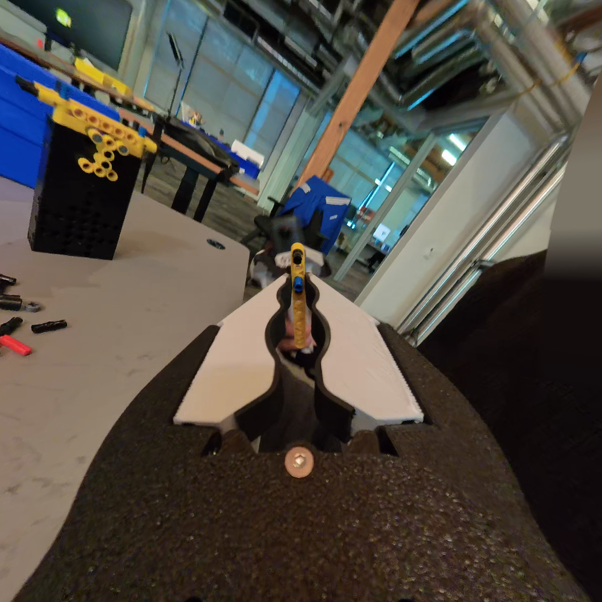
Checking the grey table at pixel [146, 326] against the red pin at pixel [16, 345], the farther from the camera turns out to be the grey table.
Checking the blue pin at pixel [298, 283] against the yellow beam assembly at pixel [104, 130], the farther from the camera turns out to be the yellow beam assembly.
Checking the point at [112, 267] against the black perforated block at pixel [78, 201], the farther from the camera turns out to be the point at [112, 267].
Checking the point at [435, 306] against the point at [155, 516], the farther from the camera turns out to be the point at [435, 306].
Checking the point at [33, 213] against the point at [324, 322], the farther from the camera turns out to be the point at [33, 213].
Checking the point at [566, 453] against the point at [50, 273], the farther from the camera turns out to be the point at [50, 273].
